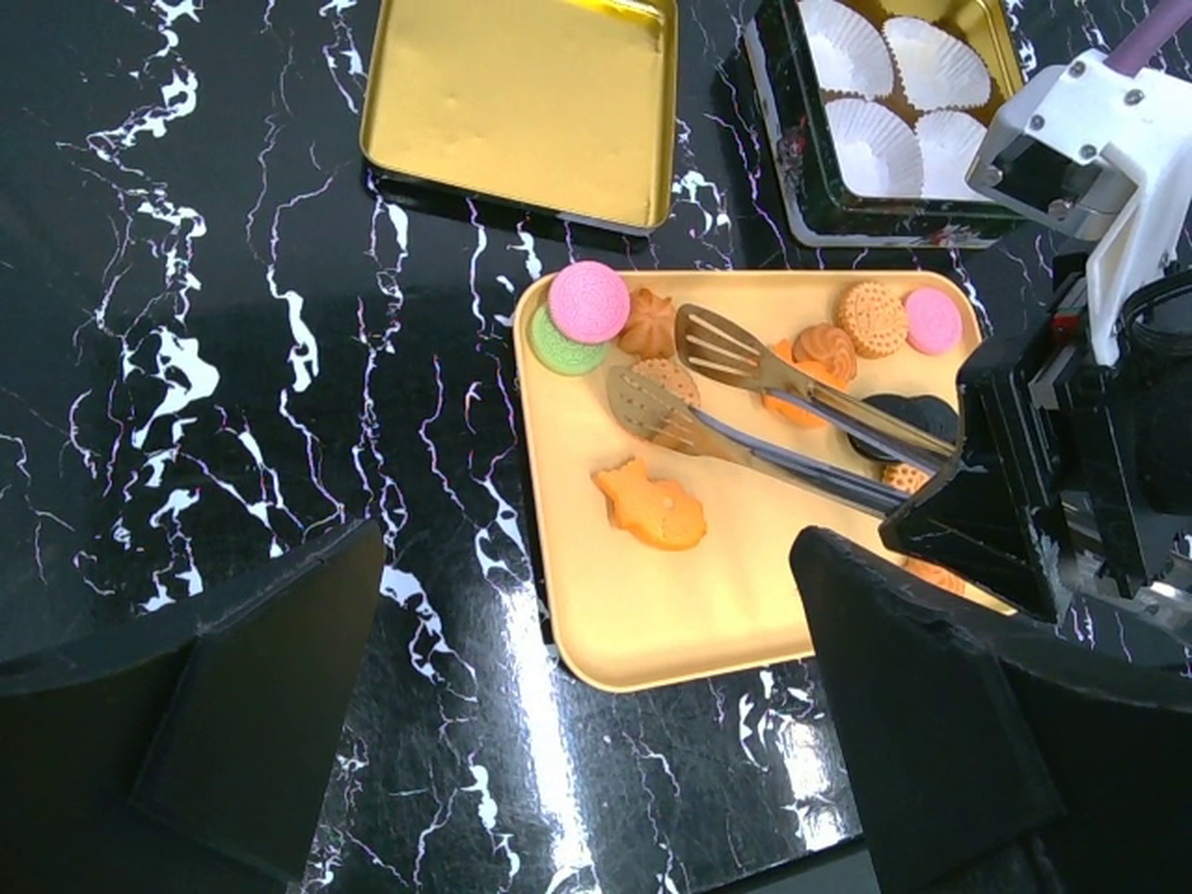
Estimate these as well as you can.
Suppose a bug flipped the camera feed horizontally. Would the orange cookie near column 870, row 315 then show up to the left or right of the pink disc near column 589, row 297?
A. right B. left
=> B
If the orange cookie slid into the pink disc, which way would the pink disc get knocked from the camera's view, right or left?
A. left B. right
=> A
